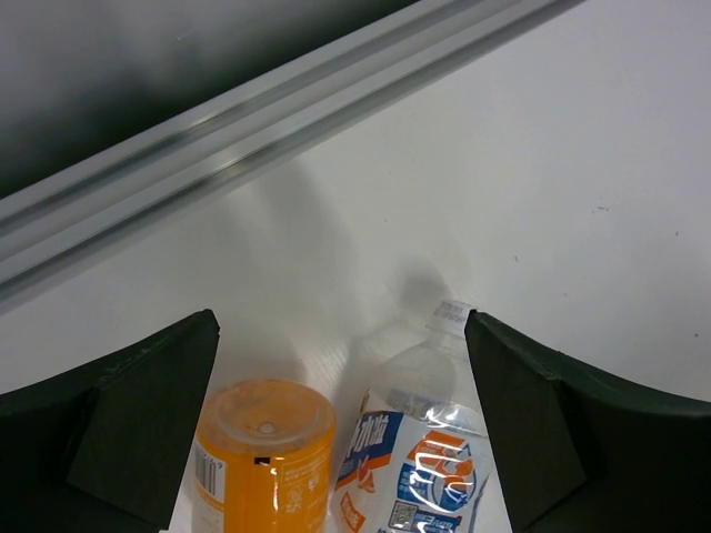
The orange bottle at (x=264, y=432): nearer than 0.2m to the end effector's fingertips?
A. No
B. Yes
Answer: B.
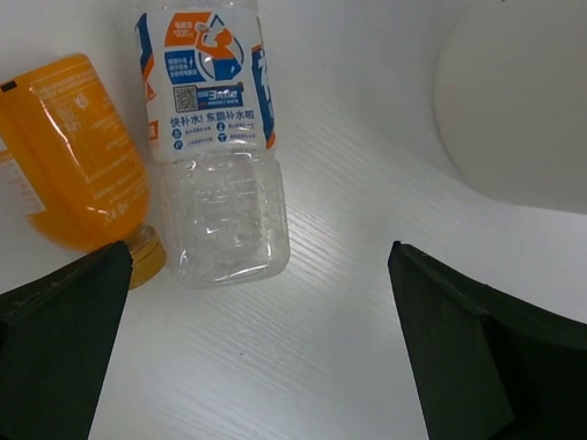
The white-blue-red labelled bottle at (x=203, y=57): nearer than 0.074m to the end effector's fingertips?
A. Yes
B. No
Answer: B.
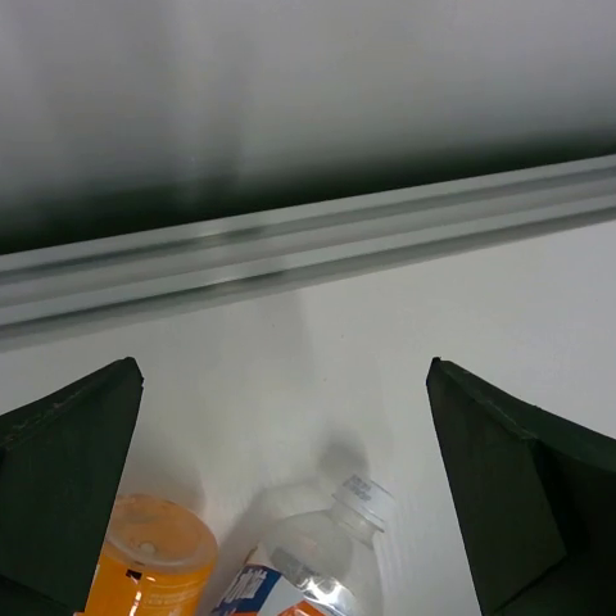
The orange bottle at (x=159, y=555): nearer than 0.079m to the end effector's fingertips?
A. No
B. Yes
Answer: A.
